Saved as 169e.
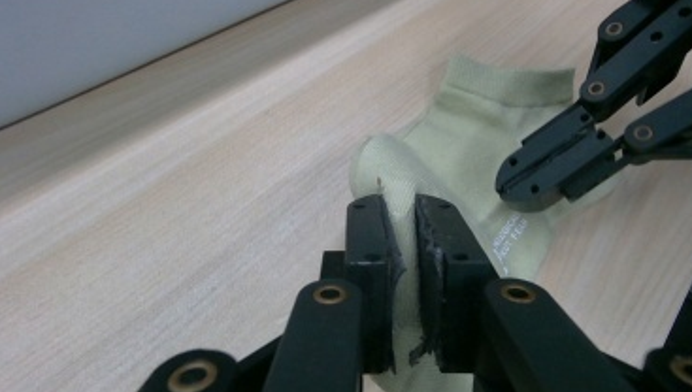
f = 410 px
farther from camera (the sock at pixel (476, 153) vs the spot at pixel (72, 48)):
the sock at pixel (476, 153)
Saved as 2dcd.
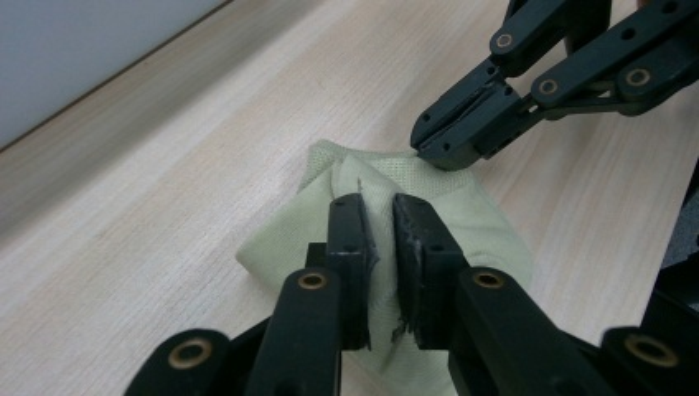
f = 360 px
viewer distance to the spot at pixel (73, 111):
147 millimetres
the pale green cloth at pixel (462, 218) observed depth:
133 millimetres
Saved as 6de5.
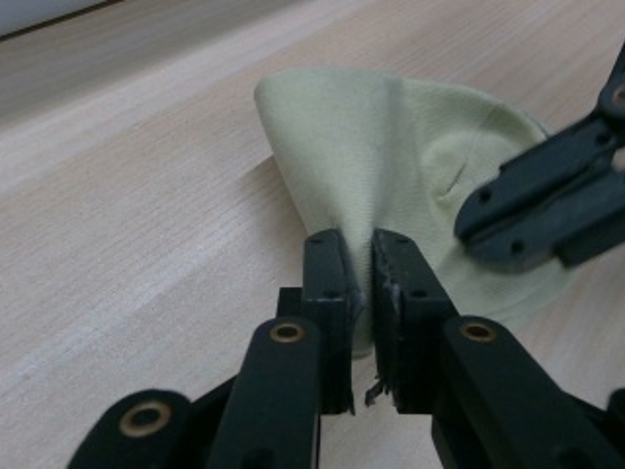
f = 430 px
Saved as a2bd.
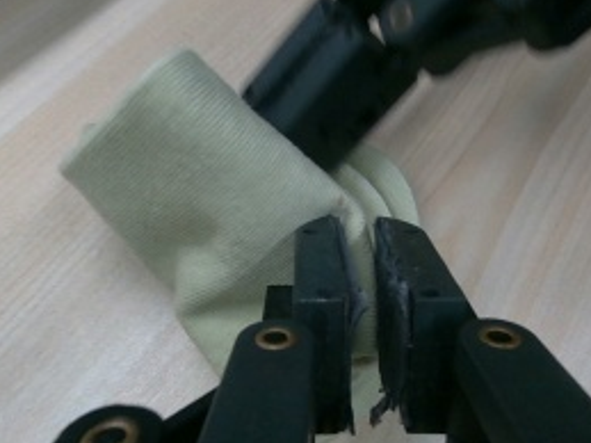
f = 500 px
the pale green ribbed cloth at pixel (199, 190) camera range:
91 millimetres
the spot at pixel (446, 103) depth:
165 millimetres
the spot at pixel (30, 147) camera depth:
156 millimetres
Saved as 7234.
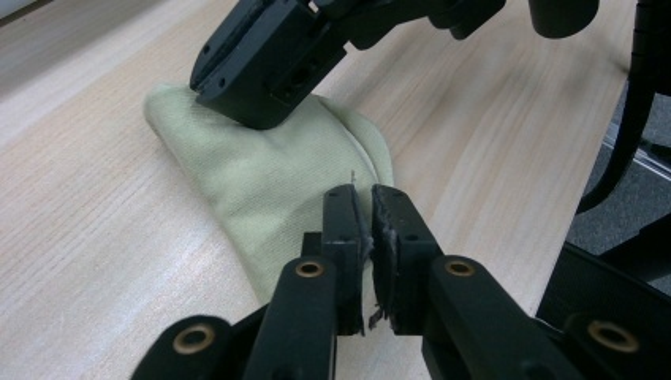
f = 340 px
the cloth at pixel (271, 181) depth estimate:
99 millimetres
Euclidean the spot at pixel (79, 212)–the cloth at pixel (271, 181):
74 millimetres
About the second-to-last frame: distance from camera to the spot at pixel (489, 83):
169 millimetres
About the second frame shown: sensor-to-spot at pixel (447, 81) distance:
176 millimetres
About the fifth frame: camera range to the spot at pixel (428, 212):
137 millimetres
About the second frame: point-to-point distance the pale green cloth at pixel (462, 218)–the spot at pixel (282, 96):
95 millimetres
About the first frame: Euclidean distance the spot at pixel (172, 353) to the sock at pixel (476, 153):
146 millimetres
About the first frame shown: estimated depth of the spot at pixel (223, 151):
175 millimetres
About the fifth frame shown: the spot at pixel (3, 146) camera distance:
124 millimetres
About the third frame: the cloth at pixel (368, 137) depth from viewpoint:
102 millimetres
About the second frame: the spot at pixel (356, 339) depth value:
78 millimetres
